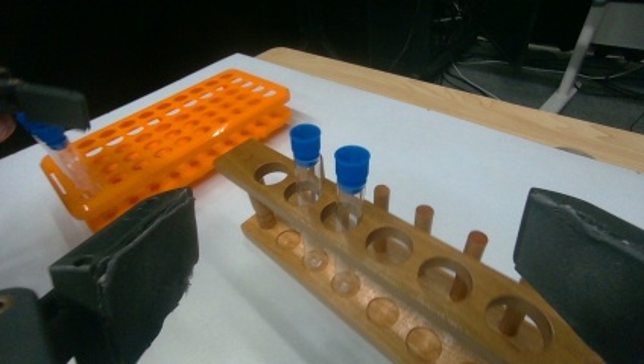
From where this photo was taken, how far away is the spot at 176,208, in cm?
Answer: 8
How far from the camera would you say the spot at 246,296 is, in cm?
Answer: 24
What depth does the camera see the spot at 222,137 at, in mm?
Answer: 336
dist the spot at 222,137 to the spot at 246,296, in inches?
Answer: 7
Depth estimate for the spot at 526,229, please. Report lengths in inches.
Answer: 3
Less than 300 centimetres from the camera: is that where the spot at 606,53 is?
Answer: Yes.
